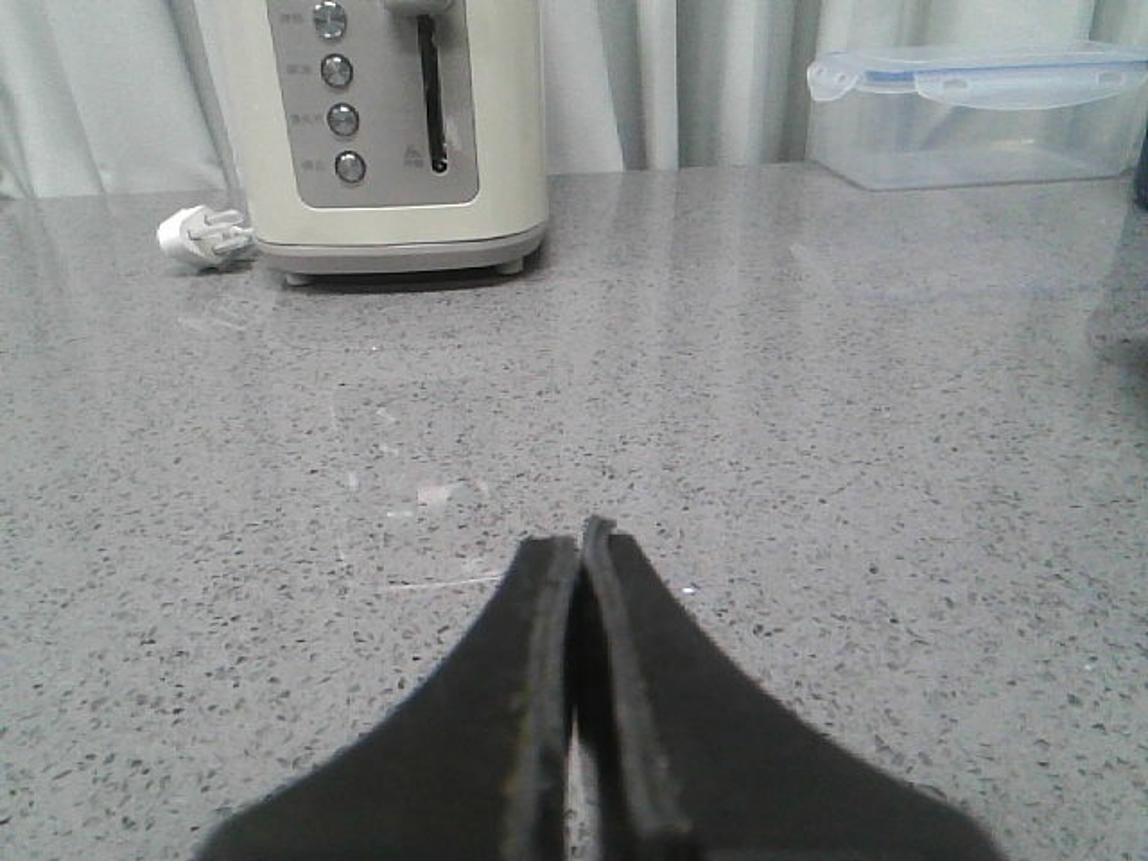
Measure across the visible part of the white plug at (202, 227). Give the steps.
Actual size ≈ 3.1 cm
Endpoints: (199, 207), (210, 265)
Size in the image = √((210 - 199)² + (265 - 207)²) = 59 px
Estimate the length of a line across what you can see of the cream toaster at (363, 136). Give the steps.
Actual size ≈ 14.4 cm
Endpoints: (232, 139), (543, 134)
Size in the image = √((543 - 232)² + (139 - 134)²) = 311 px
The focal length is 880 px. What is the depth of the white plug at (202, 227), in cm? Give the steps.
Depth = focal length · actual size / size in the image = 880 · 3.1 / 59 = 46.2 cm
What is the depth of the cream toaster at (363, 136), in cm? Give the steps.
Depth = focal length · actual size / size in the image = 880 · 14.4 / 311 = 40.7 cm
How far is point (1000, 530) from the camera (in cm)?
25.0
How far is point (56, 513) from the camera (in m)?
0.270
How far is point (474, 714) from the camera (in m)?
0.075
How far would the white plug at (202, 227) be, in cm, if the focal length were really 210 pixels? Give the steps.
Depth = focal length · actual size / size in the image = 210 · 3.1 / 59 = 11.0 cm
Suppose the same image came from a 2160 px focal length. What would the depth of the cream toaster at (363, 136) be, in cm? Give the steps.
Depth = focal length · actual size / size in the image = 2160 · 14.4 / 311 = 100.0 cm
